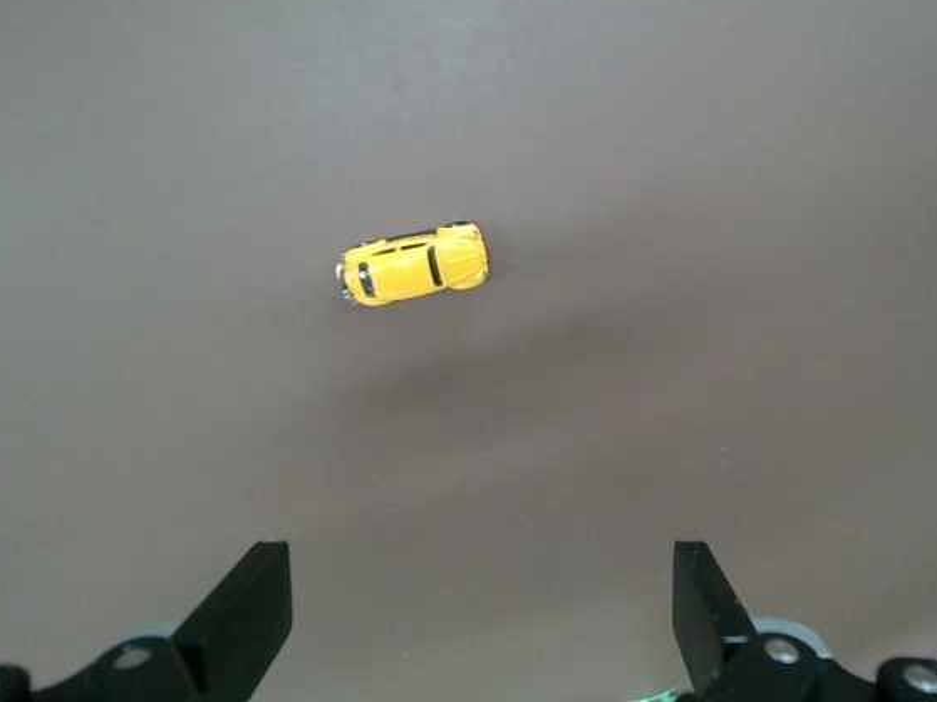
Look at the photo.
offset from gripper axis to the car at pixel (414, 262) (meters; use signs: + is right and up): (-0.07, 0.07)
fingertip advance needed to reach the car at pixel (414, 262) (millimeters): 305
